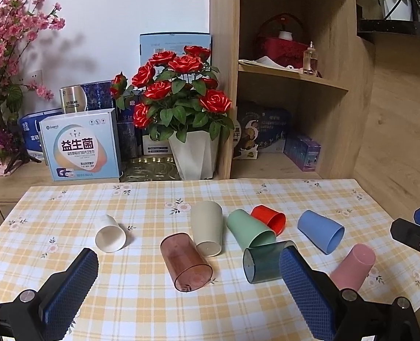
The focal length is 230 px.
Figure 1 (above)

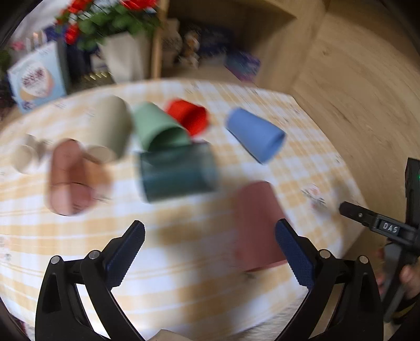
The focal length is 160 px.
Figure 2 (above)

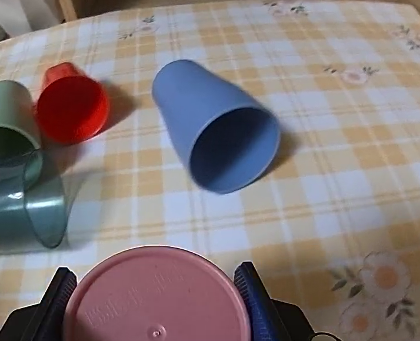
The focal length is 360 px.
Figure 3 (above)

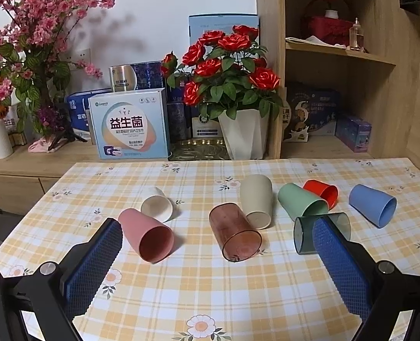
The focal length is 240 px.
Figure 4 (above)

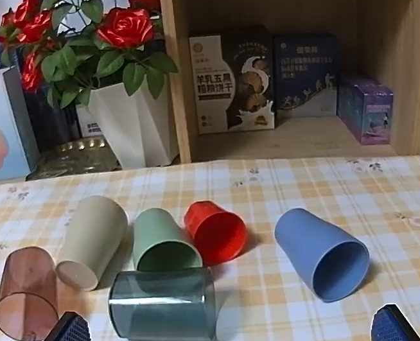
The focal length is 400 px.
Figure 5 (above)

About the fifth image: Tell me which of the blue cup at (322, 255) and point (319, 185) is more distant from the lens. point (319, 185)
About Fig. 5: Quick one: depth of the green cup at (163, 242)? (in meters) approx. 0.392 m
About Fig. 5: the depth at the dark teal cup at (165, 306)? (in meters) approx. 0.334 m
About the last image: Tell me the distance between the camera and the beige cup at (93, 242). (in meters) approx. 0.437 m
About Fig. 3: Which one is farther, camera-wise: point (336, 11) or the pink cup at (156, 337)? point (336, 11)
